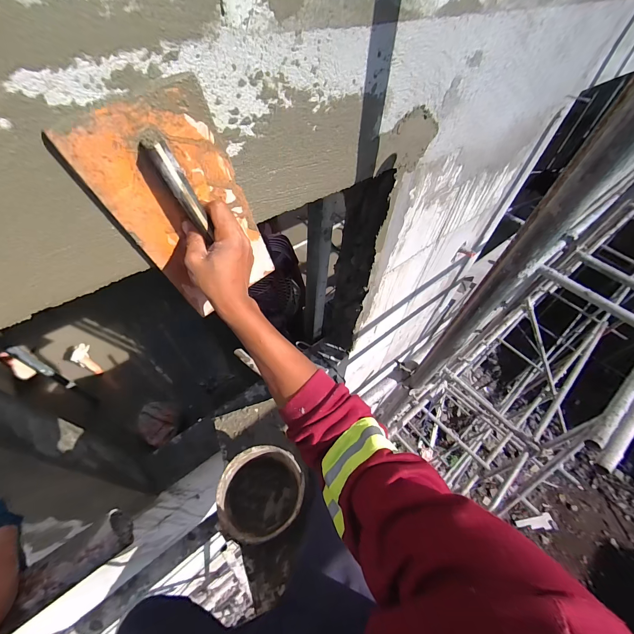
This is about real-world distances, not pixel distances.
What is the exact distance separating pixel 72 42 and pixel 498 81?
2.571 ft

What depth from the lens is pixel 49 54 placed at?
0.23 m

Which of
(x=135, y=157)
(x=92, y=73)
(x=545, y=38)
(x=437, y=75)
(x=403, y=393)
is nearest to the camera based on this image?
(x=92, y=73)

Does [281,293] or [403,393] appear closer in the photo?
[403,393]

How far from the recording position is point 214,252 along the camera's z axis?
0.35 metres

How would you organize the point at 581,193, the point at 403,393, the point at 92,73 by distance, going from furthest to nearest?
1. the point at 403,393
2. the point at 581,193
3. the point at 92,73

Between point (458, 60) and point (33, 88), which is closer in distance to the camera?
point (33, 88)

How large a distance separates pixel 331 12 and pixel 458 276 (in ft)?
4.95

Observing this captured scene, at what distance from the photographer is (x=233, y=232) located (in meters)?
0.35

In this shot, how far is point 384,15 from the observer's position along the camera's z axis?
39.1cm

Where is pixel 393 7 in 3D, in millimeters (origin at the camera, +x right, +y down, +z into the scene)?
(102, -415, 393)

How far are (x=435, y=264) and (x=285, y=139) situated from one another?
1022 millimetres

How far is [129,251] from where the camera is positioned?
37.1 cm

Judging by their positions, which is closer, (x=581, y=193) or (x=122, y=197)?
(x=122, y=197)

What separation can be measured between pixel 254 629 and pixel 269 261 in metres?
0.58

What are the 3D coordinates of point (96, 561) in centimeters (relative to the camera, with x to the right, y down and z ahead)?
(-25.2, 27.9, 33.5)

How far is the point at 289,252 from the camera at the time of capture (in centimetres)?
174.8

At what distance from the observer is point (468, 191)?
0.96 meters

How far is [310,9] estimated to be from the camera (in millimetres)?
330

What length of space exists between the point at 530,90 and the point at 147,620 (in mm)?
1392

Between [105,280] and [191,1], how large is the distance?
30.8 centimetres

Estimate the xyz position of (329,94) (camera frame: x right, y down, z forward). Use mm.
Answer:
(18, -313, 411)

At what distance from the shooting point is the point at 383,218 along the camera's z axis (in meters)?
0.73
